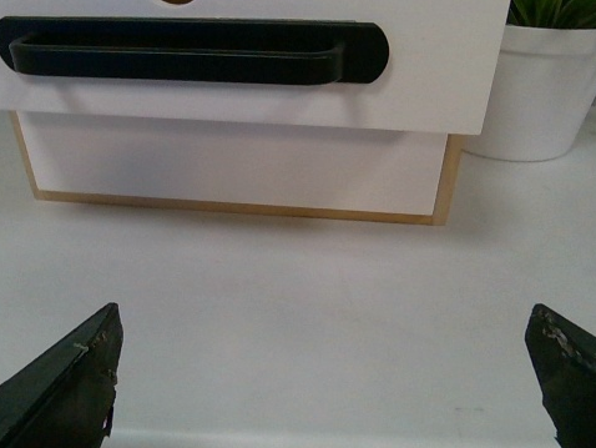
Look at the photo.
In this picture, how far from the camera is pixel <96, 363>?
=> It's about 0.086 metres away.
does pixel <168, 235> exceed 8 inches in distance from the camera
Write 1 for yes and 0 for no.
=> 1
